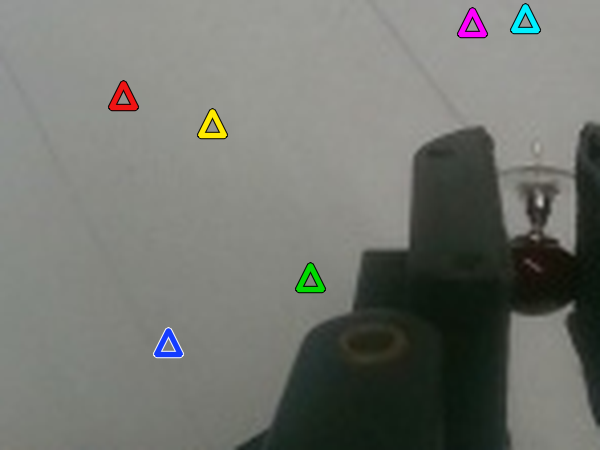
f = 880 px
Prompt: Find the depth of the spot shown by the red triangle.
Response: The depth is 10 inches.

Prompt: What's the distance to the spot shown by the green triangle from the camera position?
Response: About 8 inches.

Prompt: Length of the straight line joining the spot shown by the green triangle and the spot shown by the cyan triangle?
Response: It comes to 3 inches.

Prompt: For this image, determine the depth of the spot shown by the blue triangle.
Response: Its depth is about 9 inches.

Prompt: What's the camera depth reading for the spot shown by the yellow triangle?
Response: That's 9 inches.

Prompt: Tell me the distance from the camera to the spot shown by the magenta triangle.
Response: About 9 inches from the camera.

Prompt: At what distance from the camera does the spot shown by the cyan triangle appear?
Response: About 9 inches from the camera.

